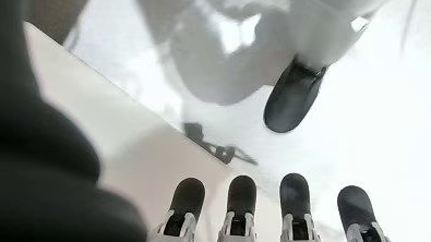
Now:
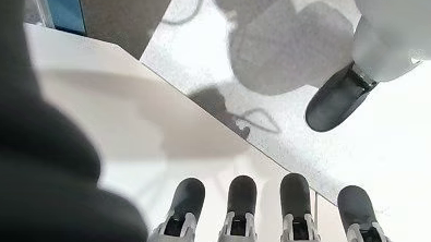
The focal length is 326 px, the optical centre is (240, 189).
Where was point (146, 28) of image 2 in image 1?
[77, 13]
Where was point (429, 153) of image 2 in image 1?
[370, 146]
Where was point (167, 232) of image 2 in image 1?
on the gripper
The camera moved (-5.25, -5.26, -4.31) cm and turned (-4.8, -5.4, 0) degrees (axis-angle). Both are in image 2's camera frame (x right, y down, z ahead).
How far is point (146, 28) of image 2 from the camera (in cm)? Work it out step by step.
Same point in image 1: (77, 13)
Lens distortion: small
With the camera's turn undone = (77, 13) rotated by (4.8, 5.4, 0) degrees = (107, -16)
Parallax in y = -16 − 28 = -44 px
Pixels from centre = -16 − 189 = -205 px
Depth = (focal length × move down − pixels from centre × move ahead) / parallax = (326 × (-5.26) − (-205) × (-4.31)) / (-44) = (-1714.76 − 883.55) / (-44) = -2598.31 / (-44) = 59.1 cm
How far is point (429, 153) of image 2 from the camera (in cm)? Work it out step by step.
Same point in image 1: (370, 146)
Lens distortion: small
With the camera's turn undone = (370, 146) rotated by (4.8, 5.4, 0) degrees = (409, 115)
Parallax in y = 115 − 153 = -38 px
Pixels from centre = 115 − 189 = -74 px
Depth = (focal length × move down − pixels from centre × move ahead) / parallax = (326 × (-5.26) − (-74) × (-4.31)) / (-38) = (-1714.76 − 318.94) / (-38) = -2033.7 / (-38) = 53.5 cm
